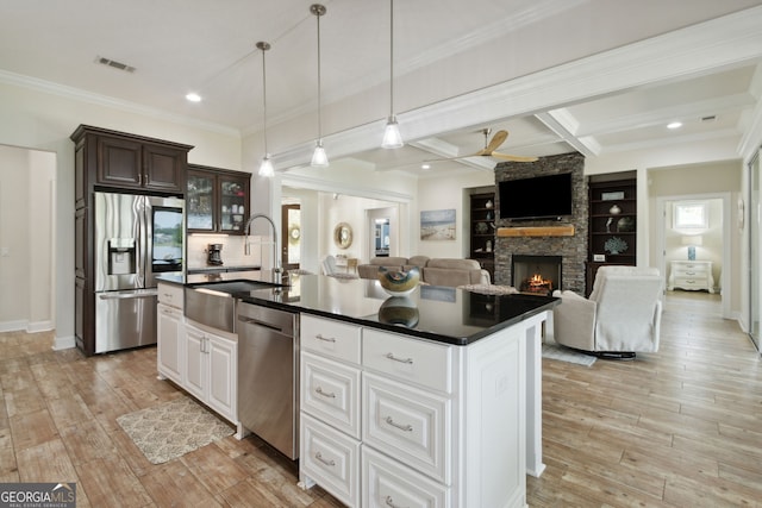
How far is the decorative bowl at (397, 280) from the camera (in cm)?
207.0
